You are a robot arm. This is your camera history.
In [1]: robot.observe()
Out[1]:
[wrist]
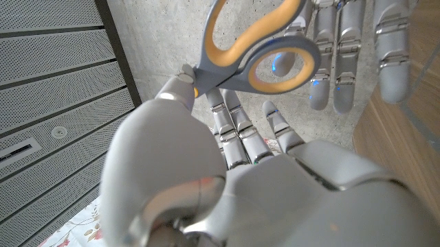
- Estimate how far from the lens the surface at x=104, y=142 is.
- roughly 125.2cm
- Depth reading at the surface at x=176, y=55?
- roughly 102.1cm
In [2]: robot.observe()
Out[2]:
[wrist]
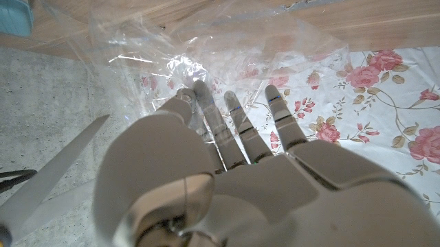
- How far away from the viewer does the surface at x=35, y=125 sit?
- roughly 60.8cm
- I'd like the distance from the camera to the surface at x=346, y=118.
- roughly 42.5cm
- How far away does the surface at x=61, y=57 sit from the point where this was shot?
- roughly 64.6cm
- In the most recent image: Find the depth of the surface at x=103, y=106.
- roughly 80.5cm
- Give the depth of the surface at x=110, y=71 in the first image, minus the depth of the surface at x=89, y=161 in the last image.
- 41.6cm
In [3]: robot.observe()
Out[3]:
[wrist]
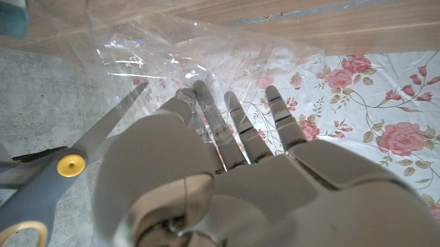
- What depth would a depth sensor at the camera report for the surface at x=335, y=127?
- roughly 45.7cm
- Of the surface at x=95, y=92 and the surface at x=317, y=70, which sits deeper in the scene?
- the surface at x=95, y=92
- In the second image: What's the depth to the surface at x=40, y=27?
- roughly 34.1cm
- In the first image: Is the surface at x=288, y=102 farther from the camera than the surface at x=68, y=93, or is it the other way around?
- the surface at x=68, y=93
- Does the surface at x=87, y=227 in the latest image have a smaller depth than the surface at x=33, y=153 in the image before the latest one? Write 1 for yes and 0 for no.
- 0
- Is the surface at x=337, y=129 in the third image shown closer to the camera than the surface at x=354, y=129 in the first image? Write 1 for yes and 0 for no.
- 1
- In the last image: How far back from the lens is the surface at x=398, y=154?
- roughly 39.8cm
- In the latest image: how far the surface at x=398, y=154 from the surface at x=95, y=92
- roughly 120.0cm
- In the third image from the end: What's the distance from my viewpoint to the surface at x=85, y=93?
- roughly 108.3cm
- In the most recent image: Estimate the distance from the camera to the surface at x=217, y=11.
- roughly 23.4cm
